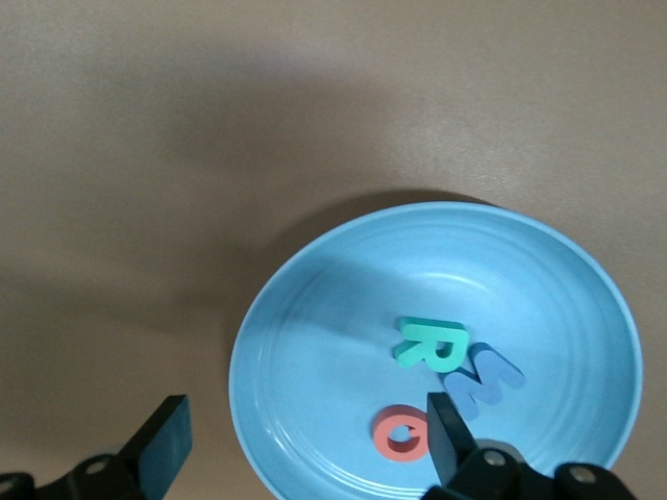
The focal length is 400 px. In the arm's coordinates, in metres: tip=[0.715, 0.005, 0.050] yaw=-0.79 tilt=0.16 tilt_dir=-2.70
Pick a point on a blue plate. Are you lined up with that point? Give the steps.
Blue plate: pixel (316, 372)
Going straight down, the gripper lands at: (318, 344)
Offset right in the image ≈ -0.002 m
Offset up in the image ≈ -0.016 m
Image right, in the arm's axes = (cos(yaw), sin(yaw)) = (cos(-0.79), sin(-0.79)) = (0.704, -0.710)
Image up, in the arm's axes = (-sin(yaw), cos(yaw)) = (0.710, 0.704)
Move = offset right · image right + offset up · image up = -0.002 · (0.704, -0.710) + (-0.016) · (0.710, 0.704) = (-0.013, -0.010) m
Target = tip + move = (0.715, 0.005) + (-0.013, -0.010) = (0.702, -0.005) m
Length of the move = √((-0.013)² + (-0.010)²) = 0.016 m
Lined up (within 0.02 m)? 0.016 < 0.02, so yes
